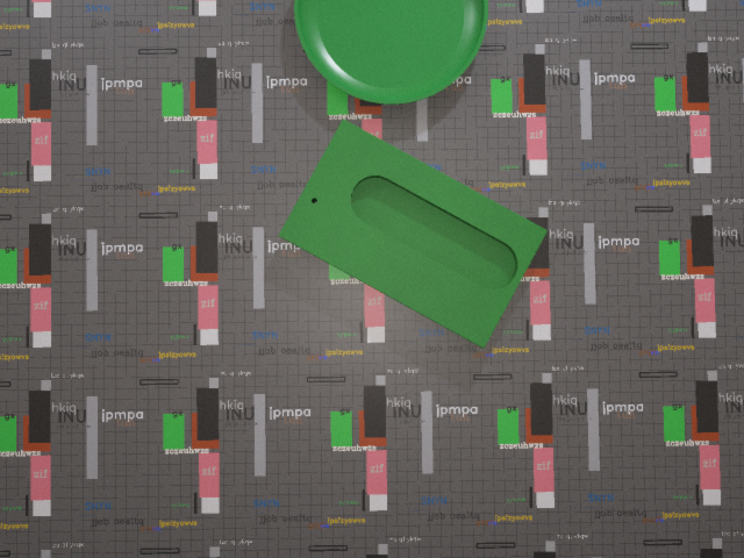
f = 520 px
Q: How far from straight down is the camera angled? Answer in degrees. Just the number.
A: 1
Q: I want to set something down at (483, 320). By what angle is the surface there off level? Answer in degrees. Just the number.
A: 0
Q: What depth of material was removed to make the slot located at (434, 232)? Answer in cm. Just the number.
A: 0.9
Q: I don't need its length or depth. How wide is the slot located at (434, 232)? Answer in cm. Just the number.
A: 4.4
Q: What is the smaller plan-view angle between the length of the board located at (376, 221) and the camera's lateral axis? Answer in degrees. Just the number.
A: 29
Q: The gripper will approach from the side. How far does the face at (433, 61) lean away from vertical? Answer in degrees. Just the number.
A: 90
